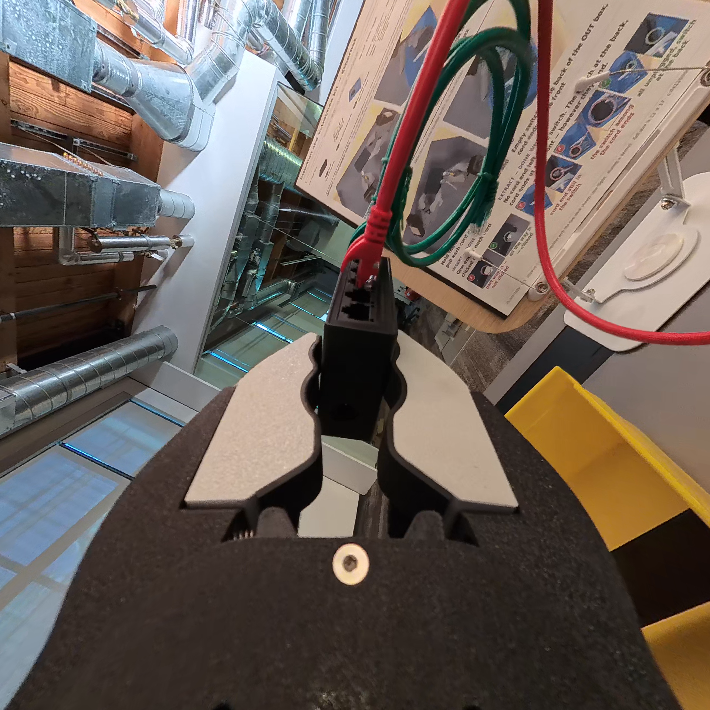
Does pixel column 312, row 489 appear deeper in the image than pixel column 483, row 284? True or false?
False
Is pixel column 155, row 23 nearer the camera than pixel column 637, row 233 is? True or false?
False
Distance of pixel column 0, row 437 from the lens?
7.5 feet, roughly.
